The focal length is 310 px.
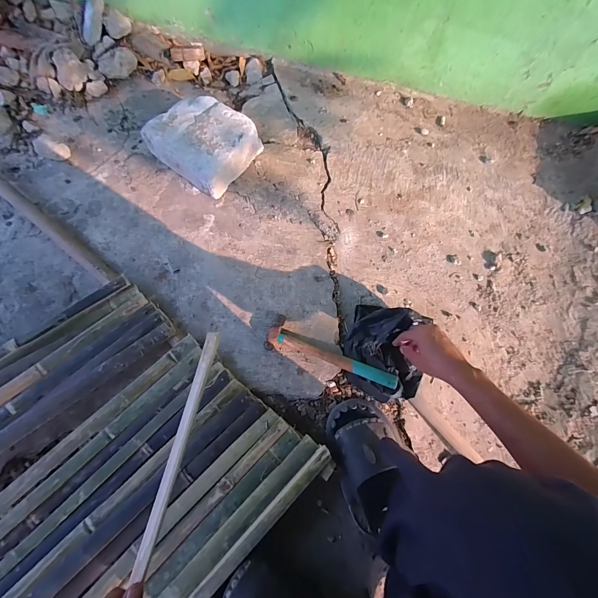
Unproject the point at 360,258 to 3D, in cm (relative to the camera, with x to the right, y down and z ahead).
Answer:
(14.9, -9.7, 74.8)

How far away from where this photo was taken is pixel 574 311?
72.3 cm

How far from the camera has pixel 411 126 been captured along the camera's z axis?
33.11 inches

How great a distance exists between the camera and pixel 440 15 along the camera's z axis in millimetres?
696

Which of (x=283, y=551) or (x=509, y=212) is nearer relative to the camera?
(x=283, y=551)

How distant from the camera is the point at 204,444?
0.58m

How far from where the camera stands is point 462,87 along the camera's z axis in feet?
2.72

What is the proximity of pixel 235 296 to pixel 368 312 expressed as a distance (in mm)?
305

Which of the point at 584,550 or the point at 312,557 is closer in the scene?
the point at 584,550

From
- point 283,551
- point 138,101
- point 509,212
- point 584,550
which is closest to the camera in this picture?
point 584,550

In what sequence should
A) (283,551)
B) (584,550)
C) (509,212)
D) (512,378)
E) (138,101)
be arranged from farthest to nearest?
(138,101) > (509,212) > (512,378) > (283,551) > (584,550)

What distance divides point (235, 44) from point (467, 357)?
1.06 metres

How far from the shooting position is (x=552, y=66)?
0.72 m

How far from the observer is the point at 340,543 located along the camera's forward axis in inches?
23.35

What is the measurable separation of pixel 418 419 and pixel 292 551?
350 millimetres

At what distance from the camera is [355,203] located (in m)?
0.78

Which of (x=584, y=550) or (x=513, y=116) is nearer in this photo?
(x=584, y=550)

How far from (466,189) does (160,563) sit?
1036mm

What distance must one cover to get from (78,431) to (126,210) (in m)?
0.51

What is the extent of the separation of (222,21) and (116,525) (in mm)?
1210

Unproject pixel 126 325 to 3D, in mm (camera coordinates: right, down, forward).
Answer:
(-370, 57, 660)

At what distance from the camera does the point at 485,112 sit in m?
0.85

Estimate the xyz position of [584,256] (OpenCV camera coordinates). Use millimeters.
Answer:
(701, -105, 755)
